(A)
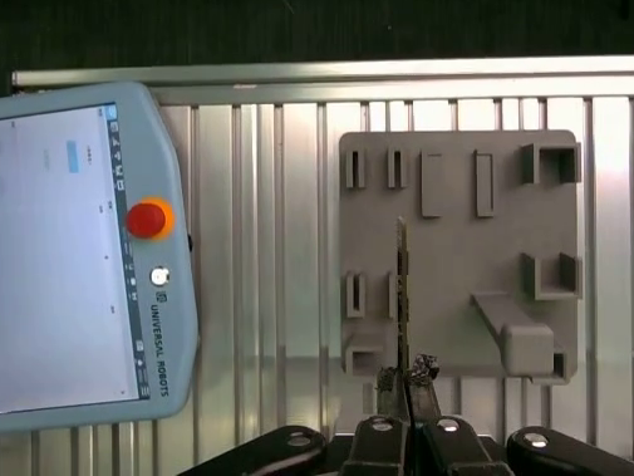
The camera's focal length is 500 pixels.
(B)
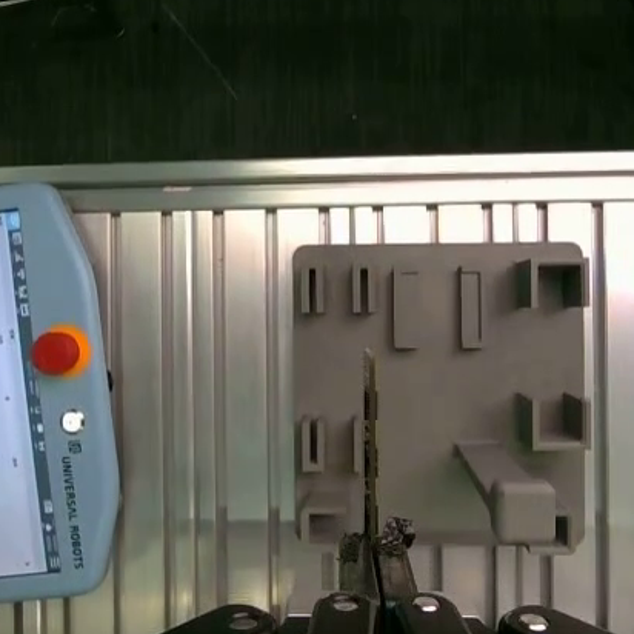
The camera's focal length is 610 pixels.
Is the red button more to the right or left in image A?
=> Left.
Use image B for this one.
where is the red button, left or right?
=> Left.
